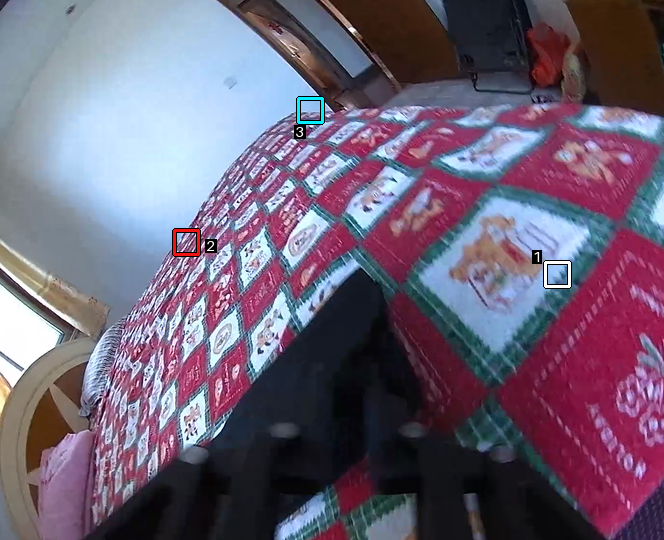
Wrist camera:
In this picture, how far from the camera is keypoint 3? 2.226 m
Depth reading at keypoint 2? 1.205 m
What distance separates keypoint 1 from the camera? 0.101 m
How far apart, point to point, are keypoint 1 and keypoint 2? 1.335 m
